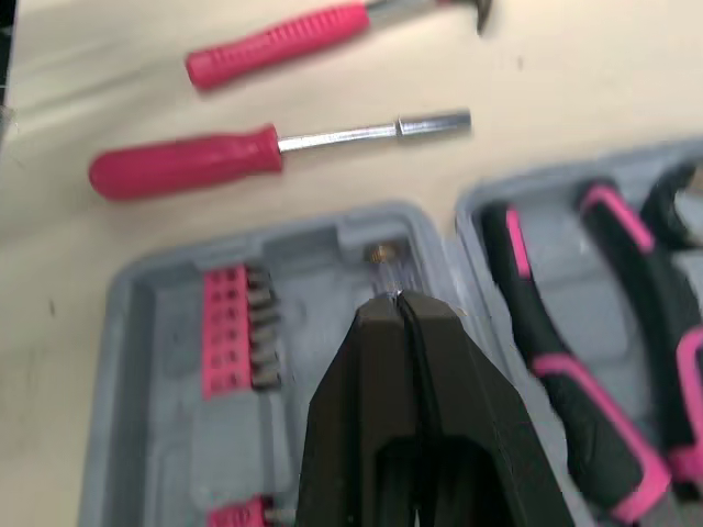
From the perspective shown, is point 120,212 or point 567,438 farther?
point 120,212

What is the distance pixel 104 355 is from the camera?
0.467ft

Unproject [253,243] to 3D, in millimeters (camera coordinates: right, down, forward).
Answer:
(-37, -8, 156)

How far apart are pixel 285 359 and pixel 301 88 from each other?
0.536 ft

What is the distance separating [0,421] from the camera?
0.544ft

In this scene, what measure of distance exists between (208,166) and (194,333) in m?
0.085

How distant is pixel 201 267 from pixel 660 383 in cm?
15.3

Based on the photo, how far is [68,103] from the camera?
26.0 cm

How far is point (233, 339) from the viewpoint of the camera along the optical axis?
14.4 centimetres

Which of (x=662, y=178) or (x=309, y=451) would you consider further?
(x=662, y=178)

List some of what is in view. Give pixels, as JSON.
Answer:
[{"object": "clear-tipped driver", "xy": [380, 255]}]

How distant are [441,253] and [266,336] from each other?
66mm

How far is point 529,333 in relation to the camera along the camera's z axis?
0.132 meters

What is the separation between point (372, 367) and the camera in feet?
0.219

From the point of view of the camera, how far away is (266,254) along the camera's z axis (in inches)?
6.27

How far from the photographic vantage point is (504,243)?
14.7cm

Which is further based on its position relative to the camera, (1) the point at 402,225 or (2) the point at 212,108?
(2) the point at 212,108

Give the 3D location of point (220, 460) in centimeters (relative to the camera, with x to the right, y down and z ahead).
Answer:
(-3.9, 5.6, 12.3)
